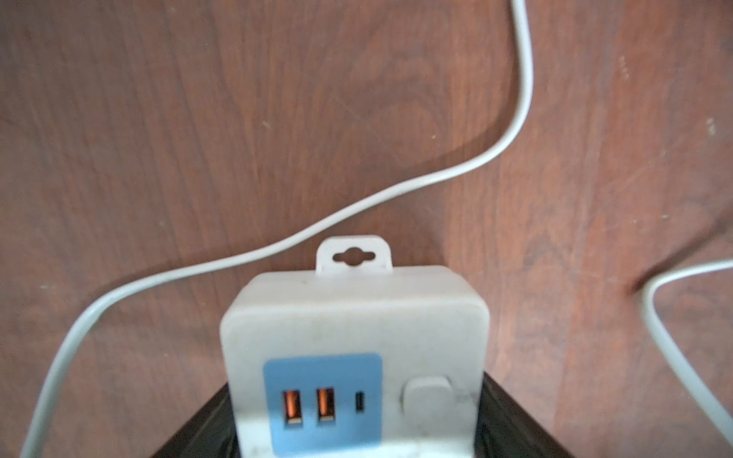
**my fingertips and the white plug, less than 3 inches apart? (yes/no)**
Yes

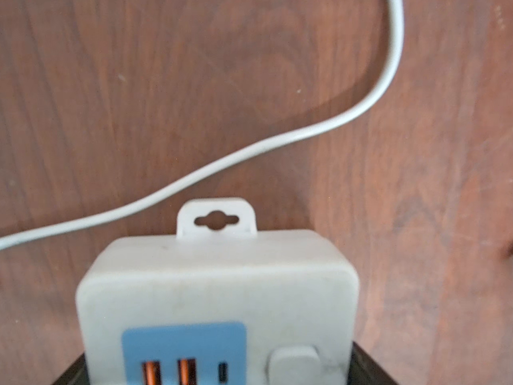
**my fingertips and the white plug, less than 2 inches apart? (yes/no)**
Yes

